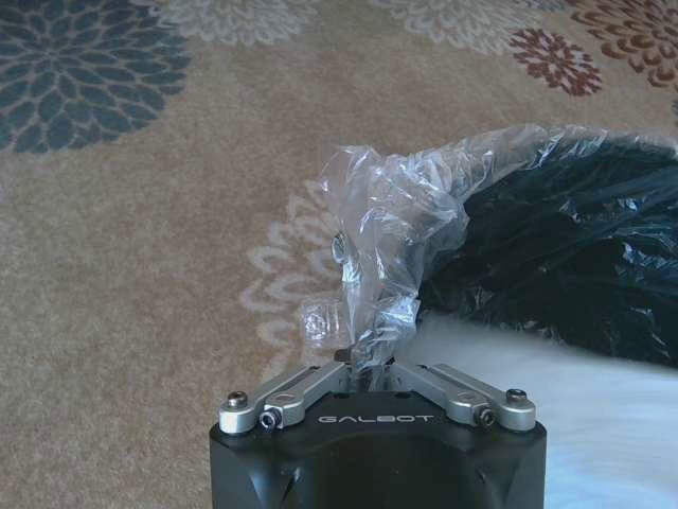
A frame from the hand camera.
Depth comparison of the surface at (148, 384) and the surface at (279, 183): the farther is the surface at (279, 183).
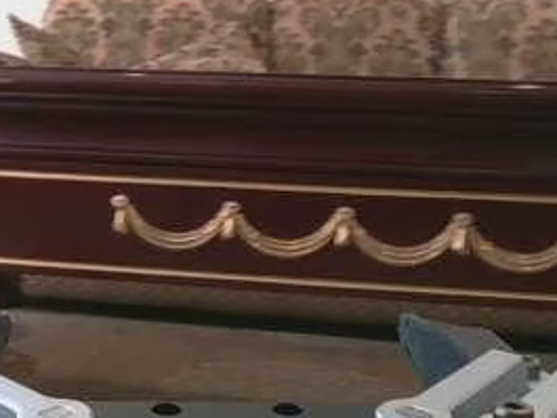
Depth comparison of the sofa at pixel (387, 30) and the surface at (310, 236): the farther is the sofa at pixel (387, 30).
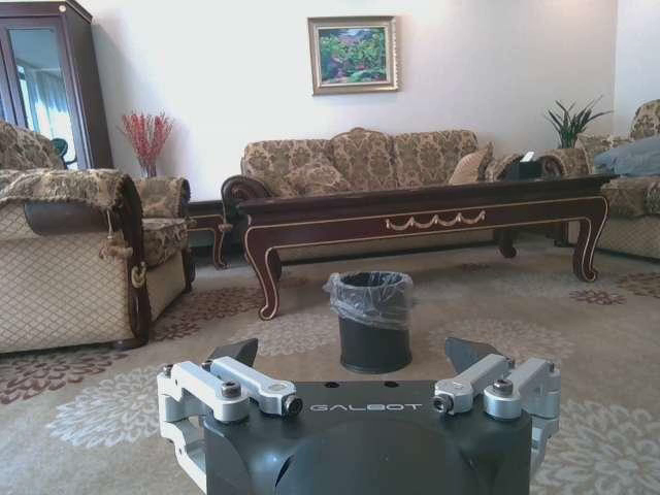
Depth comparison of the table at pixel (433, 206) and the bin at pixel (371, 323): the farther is the table.
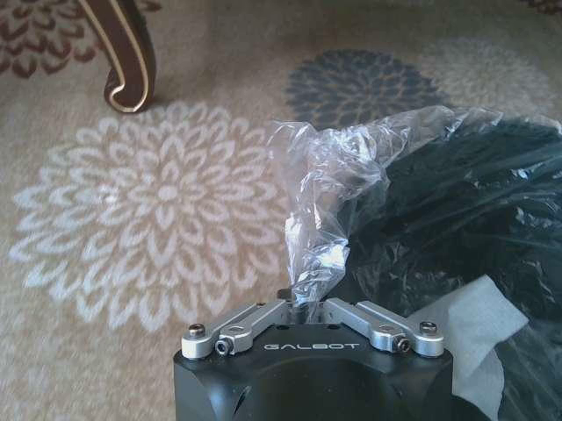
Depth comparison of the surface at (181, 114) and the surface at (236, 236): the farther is the surface at (181, 114).
